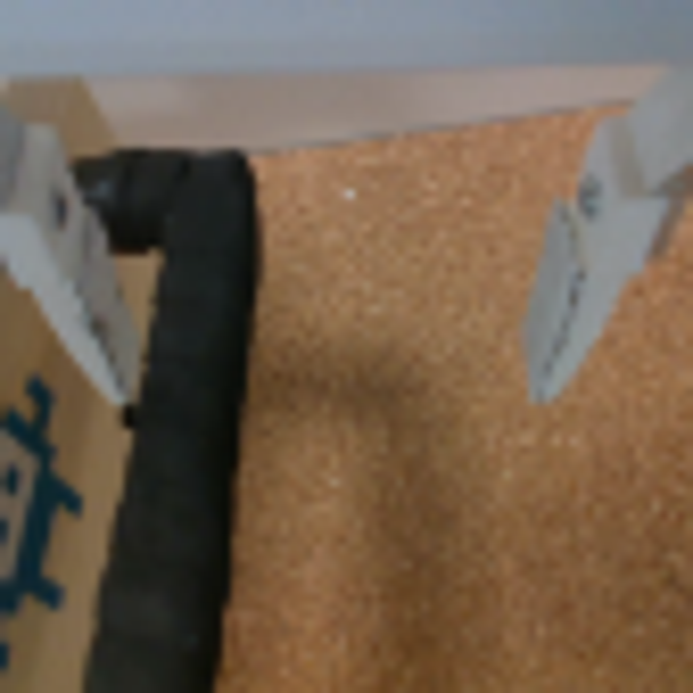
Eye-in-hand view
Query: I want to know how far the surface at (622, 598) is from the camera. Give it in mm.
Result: 338
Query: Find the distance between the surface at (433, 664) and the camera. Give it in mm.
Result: 337
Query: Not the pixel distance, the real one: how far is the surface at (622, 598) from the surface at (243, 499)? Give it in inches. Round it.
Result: 6
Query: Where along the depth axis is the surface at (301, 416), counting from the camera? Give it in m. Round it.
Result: 0.40
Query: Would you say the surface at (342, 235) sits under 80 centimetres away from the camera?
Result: Yes
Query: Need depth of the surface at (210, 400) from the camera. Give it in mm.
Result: 229
